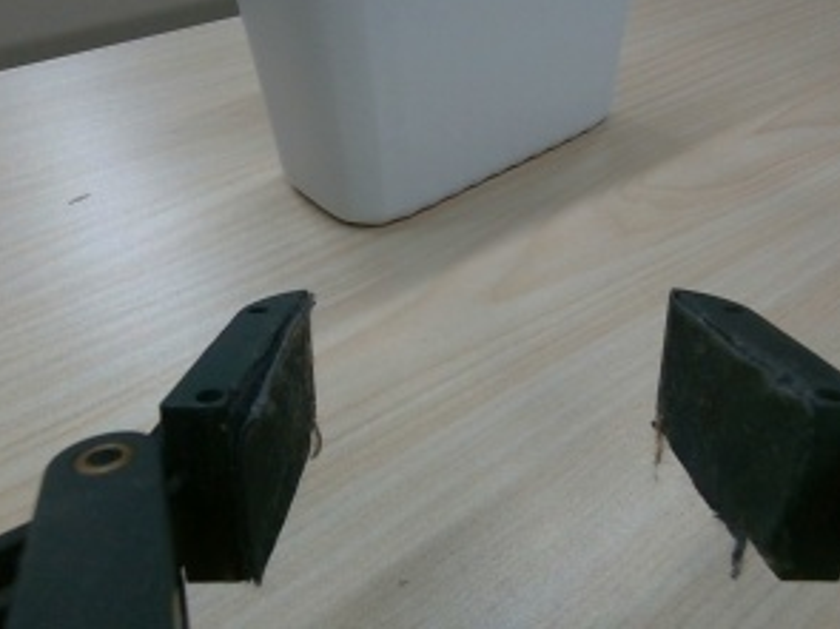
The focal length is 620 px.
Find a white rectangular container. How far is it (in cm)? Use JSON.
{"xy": [437, 49], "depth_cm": 19.1}
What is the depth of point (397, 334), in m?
0.172
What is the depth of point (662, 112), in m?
0.283
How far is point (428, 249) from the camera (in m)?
0.204
